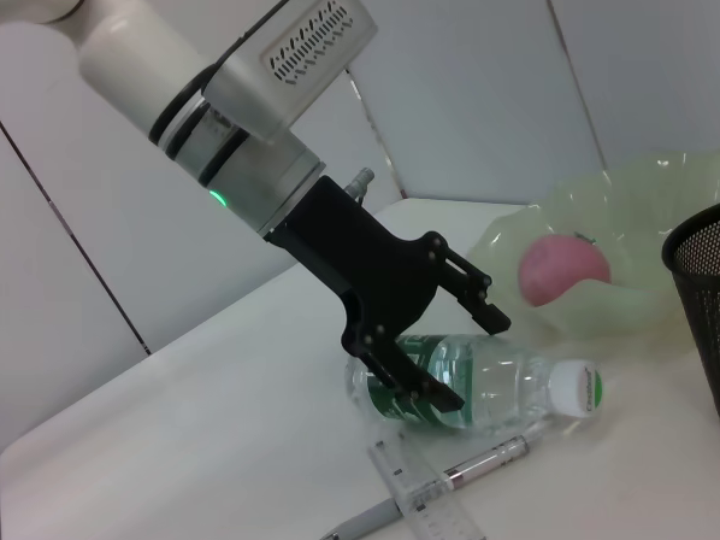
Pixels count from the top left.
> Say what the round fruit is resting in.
a wavy-edged bowl
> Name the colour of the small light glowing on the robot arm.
green
> i need the depth for the pink peach at (562,268)
about 51.7 centimeters
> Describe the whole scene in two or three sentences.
A robot arm with a black two-fingered gripper reaches over a white tabletop, close to a clear plastic bottle lying on its side. In front of the bottle are a pen and a clear ruler that cross each other. Behind it is a wavy-edged, pale green bowl holding a pink fruit, with part of a black mesh container at the right edge.
> Tell me which of the point at (117,117) and the point at (373,279) is more distant from the lens.
the point at (117,117)
> From the point at (54,227), how far is the pink peach at (562,268)?
about 60.0 centimeters
